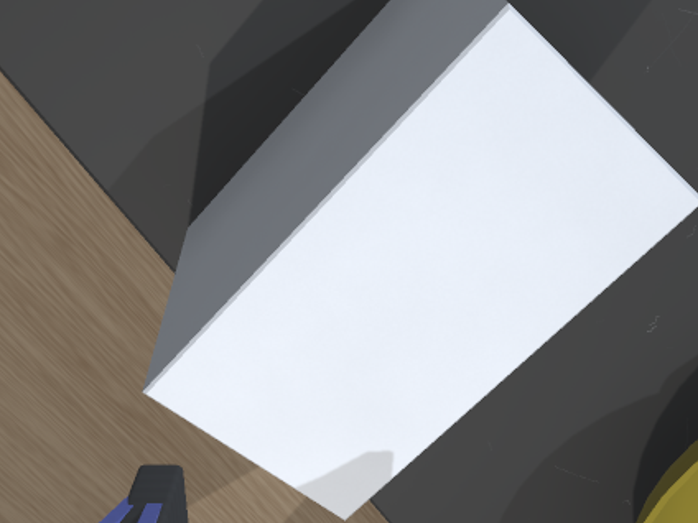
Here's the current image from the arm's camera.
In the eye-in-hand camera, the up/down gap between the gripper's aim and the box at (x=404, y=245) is 21 millimeters up.
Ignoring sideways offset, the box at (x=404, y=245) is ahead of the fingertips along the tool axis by 63 millimeters.
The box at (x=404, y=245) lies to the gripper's left.
